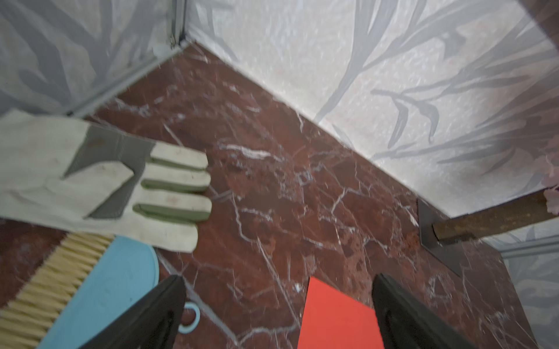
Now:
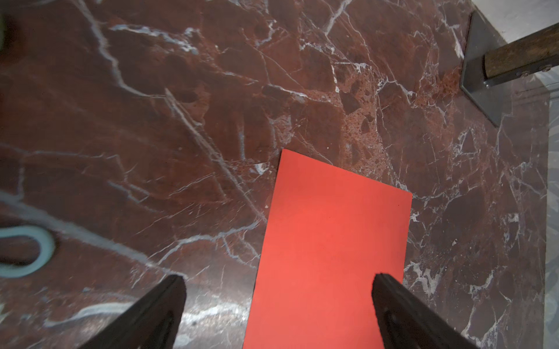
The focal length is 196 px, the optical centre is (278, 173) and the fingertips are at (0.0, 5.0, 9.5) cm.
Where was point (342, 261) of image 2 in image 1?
out of view
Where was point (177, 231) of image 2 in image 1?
[252, 322]
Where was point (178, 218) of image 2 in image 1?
[254, 313]
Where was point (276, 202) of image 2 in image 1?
[306, 313]
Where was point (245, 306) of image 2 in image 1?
out of view
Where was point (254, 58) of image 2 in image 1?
[296, 224]
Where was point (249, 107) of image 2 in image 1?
[293, 249]
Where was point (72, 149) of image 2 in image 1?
[216, 264]
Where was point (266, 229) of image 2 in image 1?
[300, 333]
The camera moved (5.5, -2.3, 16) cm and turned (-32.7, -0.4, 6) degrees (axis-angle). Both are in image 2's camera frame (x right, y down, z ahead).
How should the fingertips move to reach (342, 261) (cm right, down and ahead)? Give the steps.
Match in image 1: out of view, so can't triangulate
Estimated depth ≈ 21.0 cm
Right of the camera ≈ 6.9 cm
Down from the camera ≈ 8.9 cm
Offset = (right, down, depth) - fingertips = (6.9, 8.9, 21.0) - (0.0, 5.0, 9.5) = (6.9, 3.9, 11.5) cm
Between the fingers? no
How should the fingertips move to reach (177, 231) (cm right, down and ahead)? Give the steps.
Match in image 1: (252, 322)
Lens distortion: small
Without the rotation = (252, 322) rotated by (32.7, 0.4, -6) degrees = (266, 190)
Parallax in x = 266 - 177 = 89 px
Pixels from centre = 266 - 278 = -12 px
Depth = (focal length * move right - pixels from centre * move ahead) / parallax = (196 * 5.5 - (-12) * 16) / 89 = (1078 - (-192)) / 89 = 1270 / 89 = 14.3 cm
Right of the camera ≈ -7.3 cm
Down from the camera ≈ 4.0 cm
Offset = (right, down, depth) - fingertips = (-7.3, 4.0, 14.3) - (0.0, 5.0, 9.5) = (-7.3, -1.0, 4.8) cm
Between the fingers? no
